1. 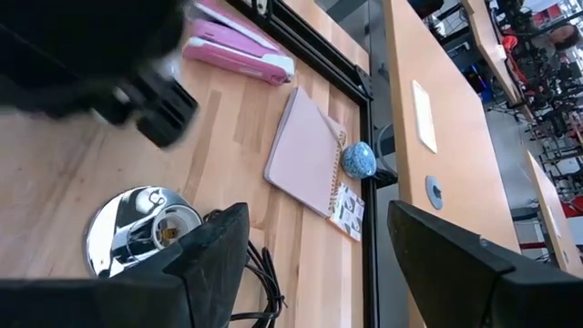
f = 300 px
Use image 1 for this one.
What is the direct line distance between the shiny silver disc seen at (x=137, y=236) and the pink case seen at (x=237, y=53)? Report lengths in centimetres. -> 24.9
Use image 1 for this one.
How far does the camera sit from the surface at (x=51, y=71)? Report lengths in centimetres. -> 12.1
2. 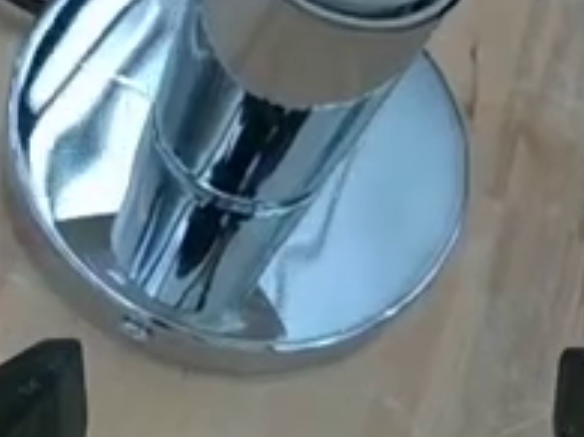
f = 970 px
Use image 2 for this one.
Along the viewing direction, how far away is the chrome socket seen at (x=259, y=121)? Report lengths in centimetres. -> 16.4
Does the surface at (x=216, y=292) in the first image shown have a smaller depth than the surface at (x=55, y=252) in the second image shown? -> yes
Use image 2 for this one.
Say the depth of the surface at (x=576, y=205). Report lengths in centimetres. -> 23.6
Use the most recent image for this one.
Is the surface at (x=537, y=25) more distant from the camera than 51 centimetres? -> no
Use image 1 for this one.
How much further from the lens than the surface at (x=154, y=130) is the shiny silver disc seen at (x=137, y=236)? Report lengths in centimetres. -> 6.0
